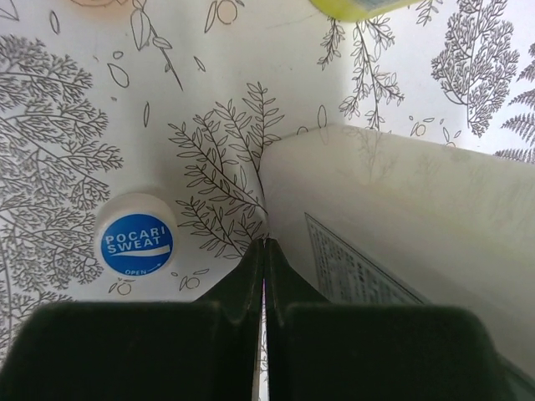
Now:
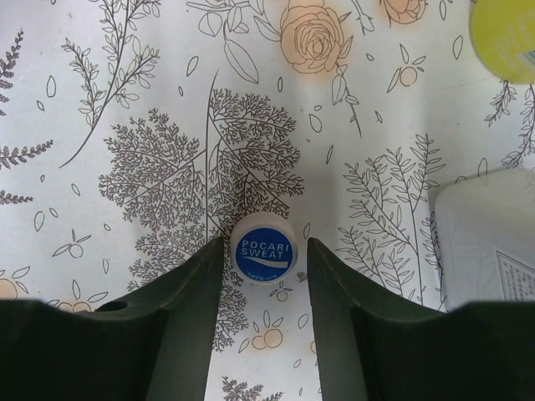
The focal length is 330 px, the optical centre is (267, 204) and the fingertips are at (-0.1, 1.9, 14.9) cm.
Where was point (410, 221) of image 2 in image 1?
[256, 182]
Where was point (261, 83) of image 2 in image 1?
[23, 20]
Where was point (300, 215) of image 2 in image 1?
[125, 193]
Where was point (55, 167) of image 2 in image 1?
out of view
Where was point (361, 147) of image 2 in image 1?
[185, 102]
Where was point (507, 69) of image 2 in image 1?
[333, 5]
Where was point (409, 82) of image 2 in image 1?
[229, 19]
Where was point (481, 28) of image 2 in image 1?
out of view
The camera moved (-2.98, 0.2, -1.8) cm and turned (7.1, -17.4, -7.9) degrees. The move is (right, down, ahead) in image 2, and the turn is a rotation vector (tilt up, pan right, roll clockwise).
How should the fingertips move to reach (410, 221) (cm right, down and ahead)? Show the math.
In image 1: (256, 182)
Lens distortion: small
With the camera's turn undone = (256, 182) rotated by (-7.1, 17.4, 7.9) degrees = (359, 229)
Shift in x = 359 − 410 = -51 px
Pixels from centre = 359 − 267 = 92 px
Depth = (focal length × move right − pixels from centre × move ahead) / shift = (330 × (-2.98) − 92 × (-1.8)) / (-51) = (-983.4 − (-165.6)) / (-51) = -817.8 / (-51) = 16.0 cm
Right of the camera = (x − centre x) × depth / focal length = (410 − 267) × 16.0 / 330 = 6.9 cm
Down from the camera = (y − centre y) × depth / focal length = (221 − 204) × 16.0 / 330 = 0.8 cm
From the fingertips = (right, down, depth) − fingertips = (6.9, 0.8, 16.0) − (-0.1, 1.9, 14.9) = (7.0, -1.1, 1.1) cm
Is that point where the fingertips would close? no
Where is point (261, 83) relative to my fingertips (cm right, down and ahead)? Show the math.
In image 1: (23, 20)
Lens distortion: small
With the camera's turn undone = (23, 20) rotated by (-7.1, 17.4, 7.9) degrees = (180, 72)
Shift in x = 180 − 261 = -81 px
Pixels from centre = 180 − 267 = -87 px
Depth = (focal length × move right − pixels from centre × move ahead) / shift = (330 × (-2.98) − (-87) × (-1.8)) / (-81) = (-983.4 − 156.6) / (-81) = -1140 / (-81) = 14.1 cm
Right of the camera = (x − centre x) × depth / focal length = (261 − 267) × 14.1 / 330 = -0.3 cm
Down from the camera = (y − centre y) × depth / focal length = (83 − 204) × 14.1 / 330 = -5.2 cm
From the fingertips = (right, down, depth) − fingertips = (-0.3, -5.2, 14.1) − (-0.1, 1.9, 14.9) = (-0.2, -7.1, -0.8) cm
Is that point where the fingertips would close? no
